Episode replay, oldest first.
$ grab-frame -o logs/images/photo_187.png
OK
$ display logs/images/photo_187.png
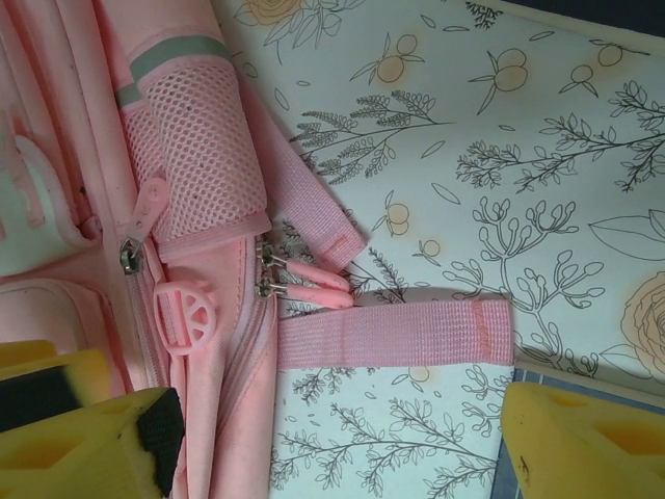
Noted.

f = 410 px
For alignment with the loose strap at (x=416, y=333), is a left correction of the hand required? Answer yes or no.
no
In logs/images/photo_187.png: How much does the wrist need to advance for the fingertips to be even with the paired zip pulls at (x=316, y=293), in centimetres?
9.2 cm
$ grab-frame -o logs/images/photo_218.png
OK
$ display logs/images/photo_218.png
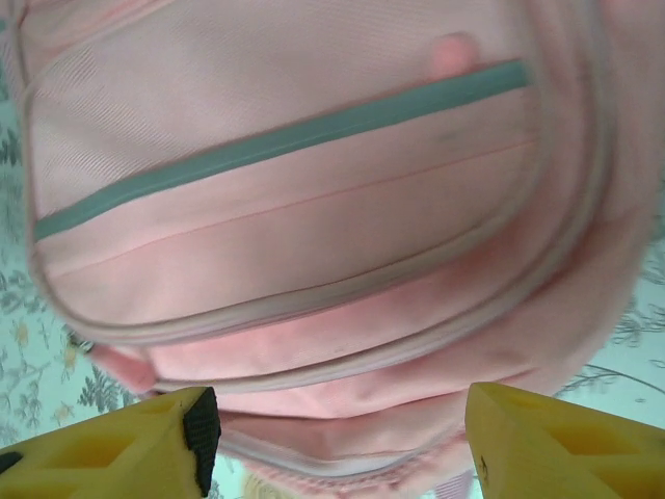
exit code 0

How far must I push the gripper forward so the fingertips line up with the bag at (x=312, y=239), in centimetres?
6.1 cm
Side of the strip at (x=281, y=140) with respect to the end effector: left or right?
left
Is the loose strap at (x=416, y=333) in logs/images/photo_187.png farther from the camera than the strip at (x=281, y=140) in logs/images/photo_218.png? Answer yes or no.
yes
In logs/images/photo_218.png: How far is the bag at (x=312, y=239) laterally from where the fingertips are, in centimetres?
0.9 cm to the left
